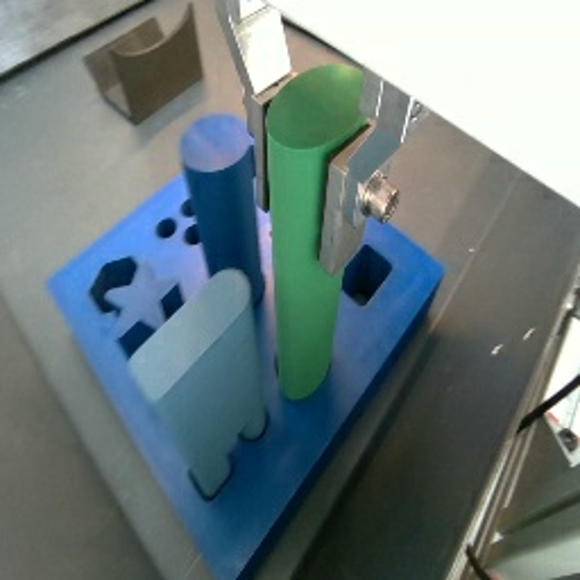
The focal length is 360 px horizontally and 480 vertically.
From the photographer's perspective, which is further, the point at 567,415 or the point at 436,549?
the point at 567,415

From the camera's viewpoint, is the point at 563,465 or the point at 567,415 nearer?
the point at 563,465

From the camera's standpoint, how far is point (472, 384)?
0.590 ft

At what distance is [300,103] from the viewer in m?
0.12

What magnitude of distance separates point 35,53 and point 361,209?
64.1 cm

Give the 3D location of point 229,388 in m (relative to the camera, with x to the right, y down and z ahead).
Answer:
(-0.025, 0.034, 0.166)

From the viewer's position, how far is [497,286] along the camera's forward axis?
0.781ft

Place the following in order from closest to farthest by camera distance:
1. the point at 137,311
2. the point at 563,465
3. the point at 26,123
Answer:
the point at 137,311 → the point at 563,465 → the point at 26,123

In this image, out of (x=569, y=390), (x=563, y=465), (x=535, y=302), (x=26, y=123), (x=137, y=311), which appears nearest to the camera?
(x=535, y=302)

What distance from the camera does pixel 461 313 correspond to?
10.87 inches

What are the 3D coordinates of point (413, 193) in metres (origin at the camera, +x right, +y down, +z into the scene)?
(0.145, -0.083, 0.394)

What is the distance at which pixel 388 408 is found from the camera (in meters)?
0.28

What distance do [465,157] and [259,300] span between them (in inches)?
12.05

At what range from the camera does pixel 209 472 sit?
7.52 inches

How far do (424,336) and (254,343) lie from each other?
7.81 inches

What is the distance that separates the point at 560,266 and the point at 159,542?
0.886ft

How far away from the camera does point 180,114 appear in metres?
0.47

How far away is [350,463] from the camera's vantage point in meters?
0.26

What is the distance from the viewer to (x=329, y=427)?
0.23m

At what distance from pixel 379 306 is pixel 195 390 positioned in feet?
0.54

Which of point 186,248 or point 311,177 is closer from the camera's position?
point 311,177

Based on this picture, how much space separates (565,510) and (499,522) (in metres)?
0.06

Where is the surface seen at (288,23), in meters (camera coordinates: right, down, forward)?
(0.010, -0.336, 0.587)
